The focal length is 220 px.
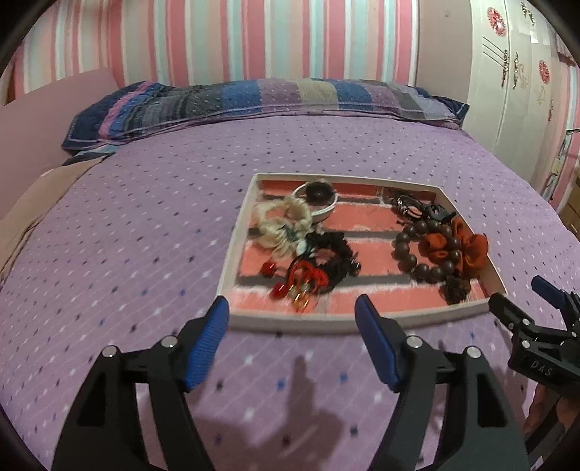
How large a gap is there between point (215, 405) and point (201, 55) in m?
1.700

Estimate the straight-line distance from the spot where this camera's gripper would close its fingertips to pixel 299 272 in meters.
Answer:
0.101

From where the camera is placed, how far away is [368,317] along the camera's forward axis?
94mm

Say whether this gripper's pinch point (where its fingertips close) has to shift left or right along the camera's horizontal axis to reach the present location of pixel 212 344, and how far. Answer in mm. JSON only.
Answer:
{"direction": "left", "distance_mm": 34}

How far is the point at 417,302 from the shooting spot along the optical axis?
211 mm

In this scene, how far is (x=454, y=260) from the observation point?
0.735ft

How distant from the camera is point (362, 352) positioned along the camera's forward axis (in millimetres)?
175

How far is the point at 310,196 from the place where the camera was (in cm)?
32.6

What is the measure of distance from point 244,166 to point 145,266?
28.4 centimetres

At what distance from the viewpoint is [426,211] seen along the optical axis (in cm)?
28.9

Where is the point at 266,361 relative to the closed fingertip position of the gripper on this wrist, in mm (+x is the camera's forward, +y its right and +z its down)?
(41, -20, 72)

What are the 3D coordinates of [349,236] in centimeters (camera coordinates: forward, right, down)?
(28.7, 7.7, -0.2)

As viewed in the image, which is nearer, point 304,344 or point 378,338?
point 378,338

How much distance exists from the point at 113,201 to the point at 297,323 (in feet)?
1.549

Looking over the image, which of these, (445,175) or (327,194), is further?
(445,175)

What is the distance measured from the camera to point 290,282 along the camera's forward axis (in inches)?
8.89

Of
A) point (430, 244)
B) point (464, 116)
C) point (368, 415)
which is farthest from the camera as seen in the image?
point (464, 116)

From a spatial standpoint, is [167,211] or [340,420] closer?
[340,420]

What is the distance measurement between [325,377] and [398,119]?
1.087 meters

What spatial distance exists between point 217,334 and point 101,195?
0.559 metres

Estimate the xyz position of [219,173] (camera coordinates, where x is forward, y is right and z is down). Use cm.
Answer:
(42.7, -14.6, -13.2)

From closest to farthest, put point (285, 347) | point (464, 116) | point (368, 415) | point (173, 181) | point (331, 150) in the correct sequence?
point (368, 415), point (285, 347), point (173, 181), point (331, 150), point (464, 116)

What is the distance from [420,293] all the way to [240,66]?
1574 mm

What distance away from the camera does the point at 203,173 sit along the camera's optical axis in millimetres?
433

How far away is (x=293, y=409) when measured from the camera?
0.139m

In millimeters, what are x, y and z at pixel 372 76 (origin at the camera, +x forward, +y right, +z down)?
(1213, 587, -1150)

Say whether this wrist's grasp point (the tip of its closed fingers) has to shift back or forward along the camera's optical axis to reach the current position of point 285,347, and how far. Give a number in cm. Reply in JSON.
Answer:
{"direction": "forward", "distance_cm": 5.1}
